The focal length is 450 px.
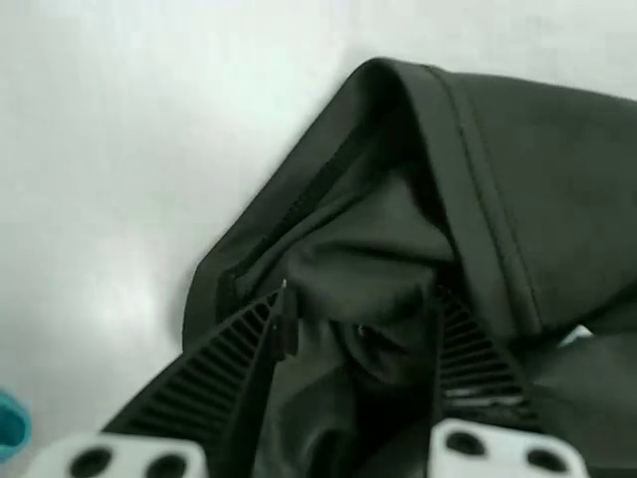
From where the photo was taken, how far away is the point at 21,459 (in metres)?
0.169

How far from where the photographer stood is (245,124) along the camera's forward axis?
0.133m

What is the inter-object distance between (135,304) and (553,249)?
5.01 inches

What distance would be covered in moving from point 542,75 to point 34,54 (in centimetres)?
14.4

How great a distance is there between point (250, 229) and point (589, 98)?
0.327ft

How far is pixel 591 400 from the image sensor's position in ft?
0.394

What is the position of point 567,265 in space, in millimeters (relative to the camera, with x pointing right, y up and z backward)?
(69, -9, -122)

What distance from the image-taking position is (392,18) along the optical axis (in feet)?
0.414

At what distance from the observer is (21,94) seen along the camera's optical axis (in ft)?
0.427

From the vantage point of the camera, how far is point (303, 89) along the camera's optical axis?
0.428ft

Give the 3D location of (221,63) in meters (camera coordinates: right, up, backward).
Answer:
(-0.024, 0.048, -0.128)

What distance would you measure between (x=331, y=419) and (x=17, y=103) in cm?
13.3

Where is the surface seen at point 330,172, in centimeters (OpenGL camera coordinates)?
(0.7, 1.8, -13.1)

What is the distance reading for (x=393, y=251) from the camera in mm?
120

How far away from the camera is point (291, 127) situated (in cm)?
13.3

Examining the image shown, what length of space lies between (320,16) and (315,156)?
1.50 inches

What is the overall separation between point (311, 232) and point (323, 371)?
0.151 feet

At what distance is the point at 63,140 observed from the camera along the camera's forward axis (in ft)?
0.440
